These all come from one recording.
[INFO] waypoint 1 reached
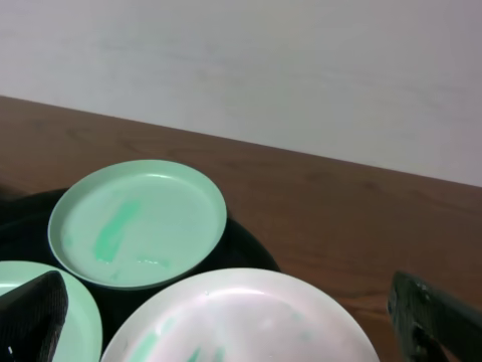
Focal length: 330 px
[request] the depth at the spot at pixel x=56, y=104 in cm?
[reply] 67.8 cm
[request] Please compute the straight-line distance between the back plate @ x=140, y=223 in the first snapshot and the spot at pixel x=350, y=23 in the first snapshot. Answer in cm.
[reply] 41.5 cm
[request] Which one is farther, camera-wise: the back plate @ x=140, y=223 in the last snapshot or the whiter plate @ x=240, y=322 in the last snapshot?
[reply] the back plate
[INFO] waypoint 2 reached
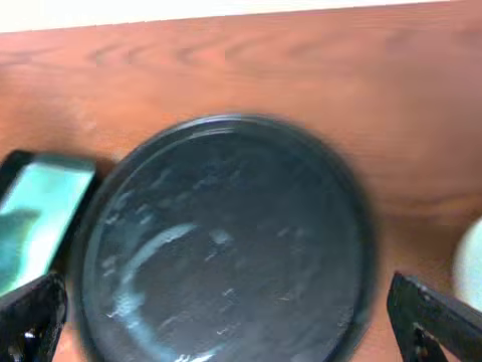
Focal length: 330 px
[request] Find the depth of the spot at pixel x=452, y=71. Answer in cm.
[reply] 40.8 cm
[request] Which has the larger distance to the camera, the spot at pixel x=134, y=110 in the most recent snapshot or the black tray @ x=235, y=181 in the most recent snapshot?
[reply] the spot at pixel x=134, y=110 in the most recent snapshot
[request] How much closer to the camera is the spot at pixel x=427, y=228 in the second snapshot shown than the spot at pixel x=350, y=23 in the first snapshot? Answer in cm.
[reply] 15.7 cm
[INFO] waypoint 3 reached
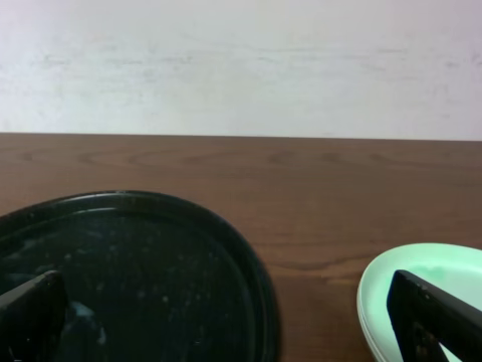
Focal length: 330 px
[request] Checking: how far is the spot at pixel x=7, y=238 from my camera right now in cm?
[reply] 34.8 cm
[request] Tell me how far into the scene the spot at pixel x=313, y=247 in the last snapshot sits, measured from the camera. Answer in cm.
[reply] 34.1 cm
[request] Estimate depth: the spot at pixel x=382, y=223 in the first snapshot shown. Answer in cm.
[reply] 42.3 cm
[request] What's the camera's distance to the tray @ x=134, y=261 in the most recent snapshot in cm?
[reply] 32.1 cm
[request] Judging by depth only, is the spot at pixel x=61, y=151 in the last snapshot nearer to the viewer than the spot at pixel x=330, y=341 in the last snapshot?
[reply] no
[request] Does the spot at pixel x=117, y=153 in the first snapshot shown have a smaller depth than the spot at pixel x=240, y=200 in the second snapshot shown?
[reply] no
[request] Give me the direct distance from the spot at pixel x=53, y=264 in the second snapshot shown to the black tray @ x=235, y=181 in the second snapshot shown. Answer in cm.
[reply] 25.9 cm
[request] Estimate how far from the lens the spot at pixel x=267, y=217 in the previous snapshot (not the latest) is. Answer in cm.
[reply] 37.7 cm
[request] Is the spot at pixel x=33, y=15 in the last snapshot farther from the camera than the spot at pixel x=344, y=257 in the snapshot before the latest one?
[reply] yes
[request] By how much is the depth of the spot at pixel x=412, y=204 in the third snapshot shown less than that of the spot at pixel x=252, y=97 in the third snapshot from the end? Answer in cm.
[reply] 16.9 cm
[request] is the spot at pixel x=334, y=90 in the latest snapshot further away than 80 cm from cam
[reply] no
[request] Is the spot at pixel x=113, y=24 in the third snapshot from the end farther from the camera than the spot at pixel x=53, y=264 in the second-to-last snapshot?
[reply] yes
